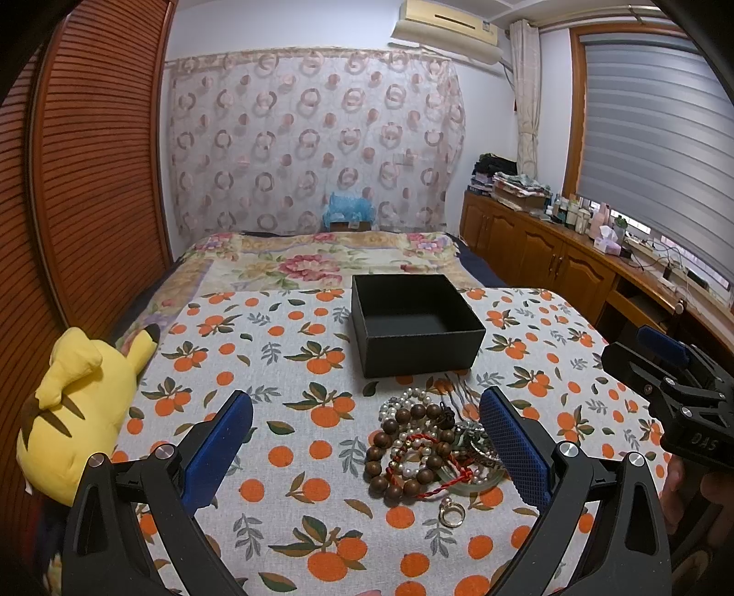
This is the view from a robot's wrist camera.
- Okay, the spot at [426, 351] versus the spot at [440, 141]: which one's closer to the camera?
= spot at [426, 351]
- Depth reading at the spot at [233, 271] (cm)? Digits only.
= 109
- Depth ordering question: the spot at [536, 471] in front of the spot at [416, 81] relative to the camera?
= yes
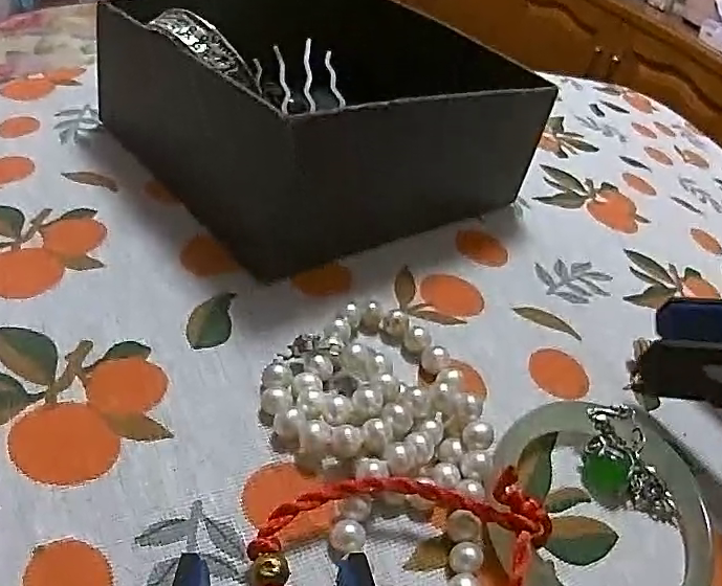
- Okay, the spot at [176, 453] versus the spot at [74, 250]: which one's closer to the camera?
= spot at [176, 453]
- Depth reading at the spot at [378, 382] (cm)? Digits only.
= 16
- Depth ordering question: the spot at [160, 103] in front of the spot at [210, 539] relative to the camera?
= no
